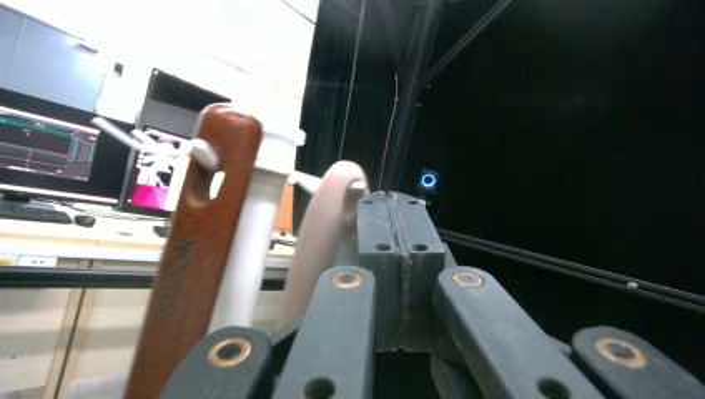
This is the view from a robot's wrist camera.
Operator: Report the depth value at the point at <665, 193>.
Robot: about 909 mm
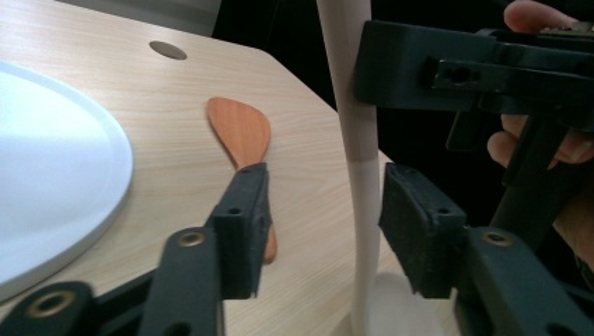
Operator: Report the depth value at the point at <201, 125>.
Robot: about 307 mm
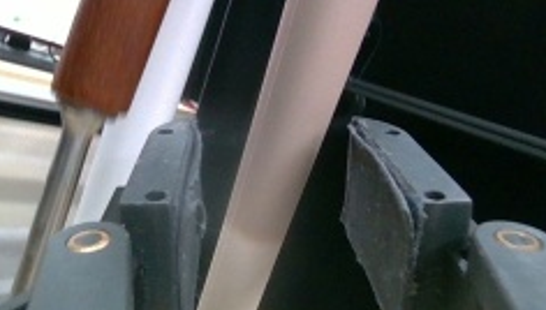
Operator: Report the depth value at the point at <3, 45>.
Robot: about 1487 mm
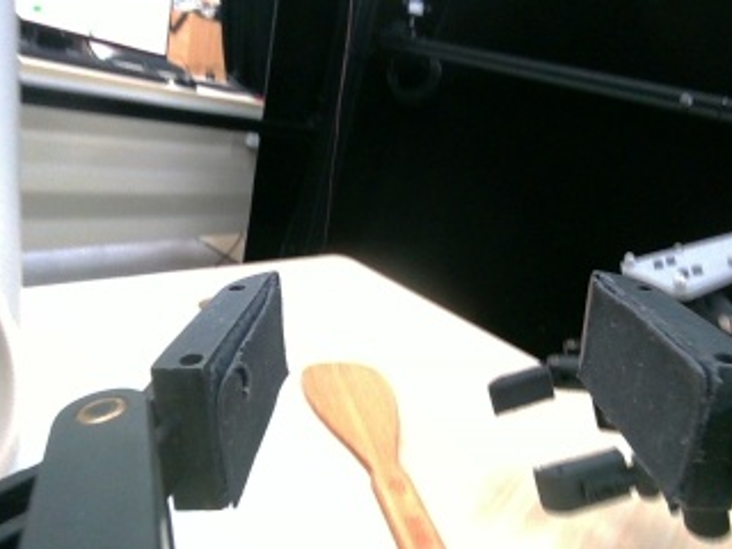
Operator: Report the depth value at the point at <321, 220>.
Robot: about 1468 mm
